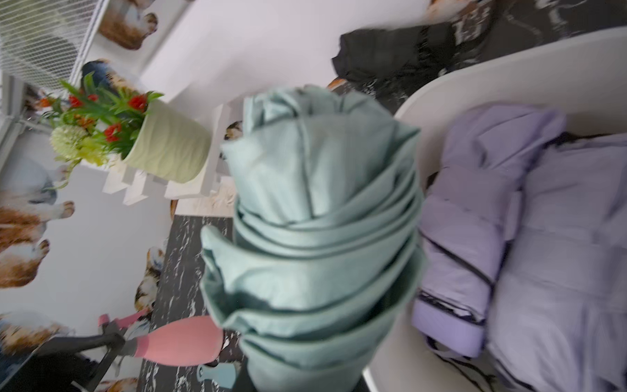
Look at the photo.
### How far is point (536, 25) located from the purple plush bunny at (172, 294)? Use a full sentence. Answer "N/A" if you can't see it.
N/A

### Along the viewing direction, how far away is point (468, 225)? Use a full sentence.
Point (468, 225) sits 18.0 centimetres from the camera.

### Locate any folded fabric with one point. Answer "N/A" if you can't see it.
(561, 252)

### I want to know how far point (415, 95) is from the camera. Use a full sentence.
Point (415, 95) sits 20.9 centimetres from the camera.

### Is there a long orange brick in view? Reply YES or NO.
NO

